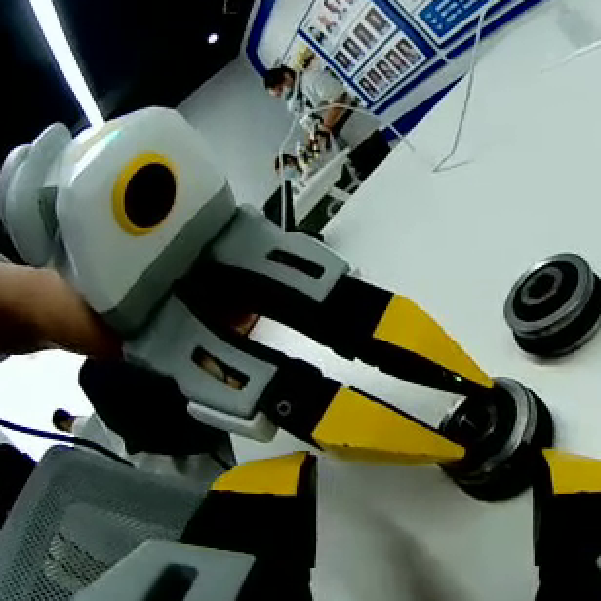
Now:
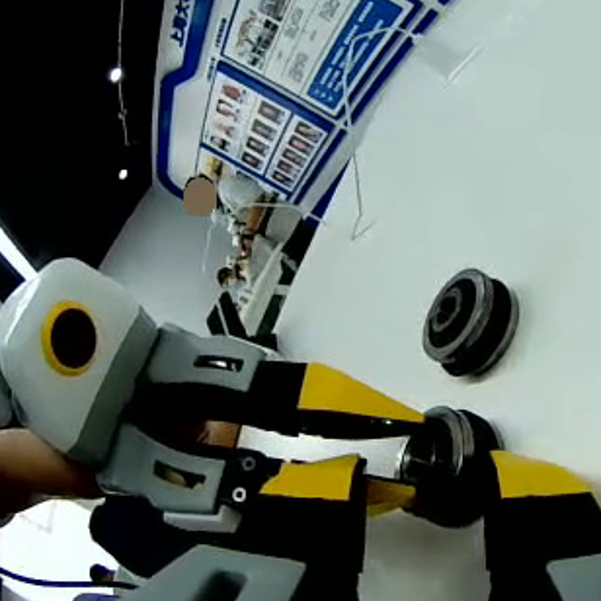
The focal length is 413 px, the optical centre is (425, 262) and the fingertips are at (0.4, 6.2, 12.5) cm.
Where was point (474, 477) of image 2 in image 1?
[523, 460]
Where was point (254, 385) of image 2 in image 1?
[330, 298]
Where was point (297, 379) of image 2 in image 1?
[379, 306]
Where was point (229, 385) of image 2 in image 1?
[302, 289]
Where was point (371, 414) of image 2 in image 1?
[444, 365]
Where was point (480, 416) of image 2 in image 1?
[543, 401]
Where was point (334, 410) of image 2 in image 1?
[409, 350]
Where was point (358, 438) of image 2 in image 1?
[416, 382]
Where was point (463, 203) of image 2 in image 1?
[572, 182]
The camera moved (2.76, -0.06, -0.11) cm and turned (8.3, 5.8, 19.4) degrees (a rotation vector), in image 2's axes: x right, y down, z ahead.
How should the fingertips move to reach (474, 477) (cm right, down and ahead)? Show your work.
Same point in image 1: (523, 460)
Lens distortion: too large to triangulate
Depth by eye ≈ 11.6 cm
Right of the camera ≈ 1.5 cm
Down from the camera ≈ 6.7 cm
From the fingertips = (right, down, depth) - fingertips = (1.5, 6.7, 11.6) - (0.4, 6.2, 12.5) = (1.1, 0.5, -0.9) cm
Would closing now pinch that exact spot? yes
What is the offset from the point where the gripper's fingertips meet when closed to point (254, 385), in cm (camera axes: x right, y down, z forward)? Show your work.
Same point in image 1: (330, 298)
Lens distortion: too large to triangulate
Depth by eye ≈ 14.3 cm
Right of the camera ≈ -6.5 cm
Down from the camera ≈ 4.7 cm
From the fingertips = (right, down, depth) - fingertips = (-6.5, 4.7, 14.3) - (0.4, 6.2, 12.5) = (-6.9, -1.5, 1.8) cm
Would closing now pinch that exact spot? no
